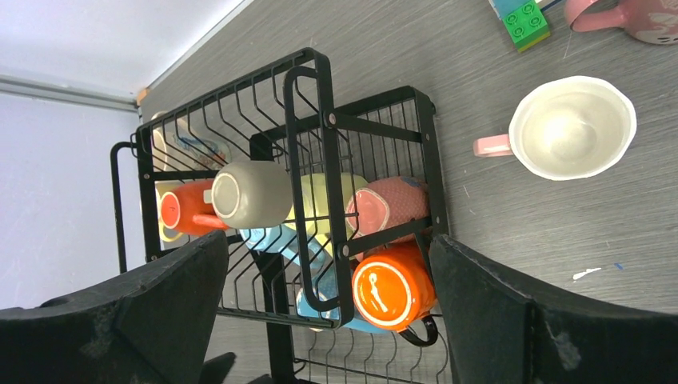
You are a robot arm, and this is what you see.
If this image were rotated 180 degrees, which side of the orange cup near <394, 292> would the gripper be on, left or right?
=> right
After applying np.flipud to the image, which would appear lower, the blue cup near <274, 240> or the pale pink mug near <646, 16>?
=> the pale pink mug
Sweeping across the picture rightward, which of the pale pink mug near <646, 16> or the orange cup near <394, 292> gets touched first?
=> the orange cup
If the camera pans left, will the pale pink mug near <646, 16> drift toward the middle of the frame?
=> no
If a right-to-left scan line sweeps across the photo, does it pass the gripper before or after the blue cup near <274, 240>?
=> before
